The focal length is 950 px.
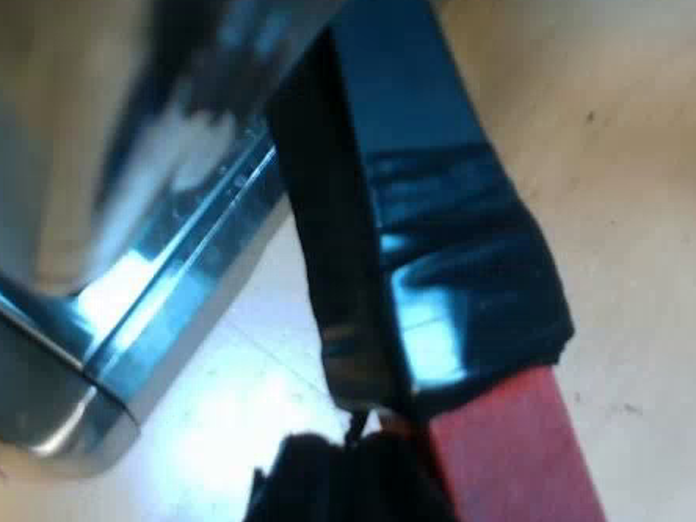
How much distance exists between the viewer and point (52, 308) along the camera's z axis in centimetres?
23.1

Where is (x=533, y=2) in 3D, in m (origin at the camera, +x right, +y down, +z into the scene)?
(0.070, -0.097, 0.366)

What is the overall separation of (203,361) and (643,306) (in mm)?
169

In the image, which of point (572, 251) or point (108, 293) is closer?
point (108, 293)

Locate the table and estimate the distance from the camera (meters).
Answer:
[681, 137], 0.380 meters

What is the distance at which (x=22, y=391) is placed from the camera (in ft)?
0.749

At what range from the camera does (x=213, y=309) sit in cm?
26.8

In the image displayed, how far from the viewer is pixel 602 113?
0.369m

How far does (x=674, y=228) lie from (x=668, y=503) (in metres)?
0.104

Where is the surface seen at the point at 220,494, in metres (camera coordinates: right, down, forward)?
(-0.040, 0.073, 0.292)

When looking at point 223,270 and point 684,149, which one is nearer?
point 223,270

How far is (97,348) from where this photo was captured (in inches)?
9.19

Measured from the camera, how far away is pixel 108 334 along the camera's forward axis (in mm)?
235

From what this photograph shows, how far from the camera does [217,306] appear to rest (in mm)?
271

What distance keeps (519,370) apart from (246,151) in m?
0.152

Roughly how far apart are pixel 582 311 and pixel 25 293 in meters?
0.204

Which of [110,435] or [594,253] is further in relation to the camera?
[594,253]

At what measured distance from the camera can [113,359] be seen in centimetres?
23.5
